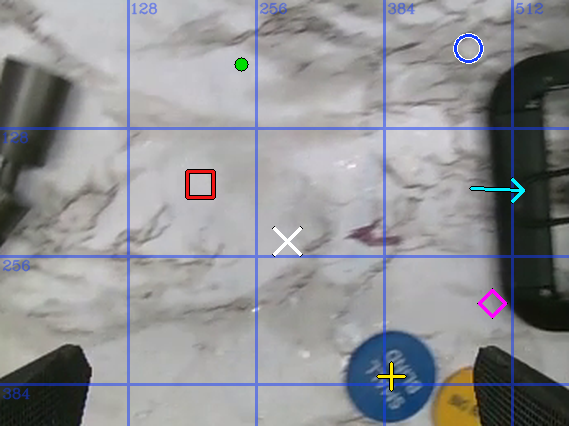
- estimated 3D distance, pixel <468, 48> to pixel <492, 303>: 13.2 cm.
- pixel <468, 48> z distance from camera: 32.6 cm.
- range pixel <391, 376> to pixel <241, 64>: 17.1 cm.
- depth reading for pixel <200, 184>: 30.8 cm.
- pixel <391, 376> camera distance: 32.5 cm.
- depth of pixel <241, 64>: 30.8 cm.
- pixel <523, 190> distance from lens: 31.2 cm.
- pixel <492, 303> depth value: 33.6 cm.
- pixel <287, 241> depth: 31.7 cm.
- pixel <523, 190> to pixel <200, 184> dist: 15.6 cm.
